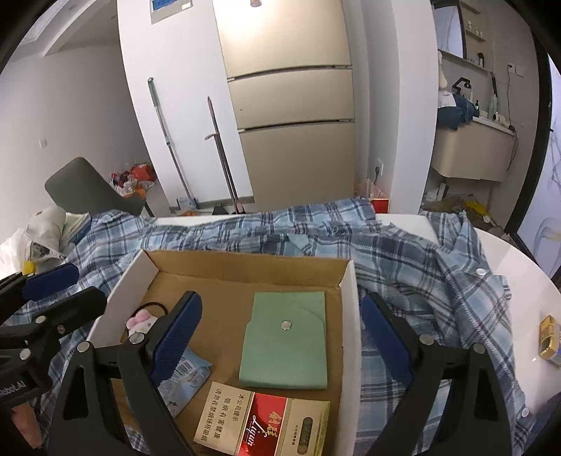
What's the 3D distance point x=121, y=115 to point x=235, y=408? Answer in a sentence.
That's roughly 3481 mm.
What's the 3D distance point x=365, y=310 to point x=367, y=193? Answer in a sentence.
That's roughly 1295 mm.
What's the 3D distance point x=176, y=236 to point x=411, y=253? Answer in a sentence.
That's roughly 311 mm.
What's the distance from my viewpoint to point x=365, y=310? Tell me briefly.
102 mm from the camera.
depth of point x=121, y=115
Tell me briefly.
Somewhere near 2093 mm.
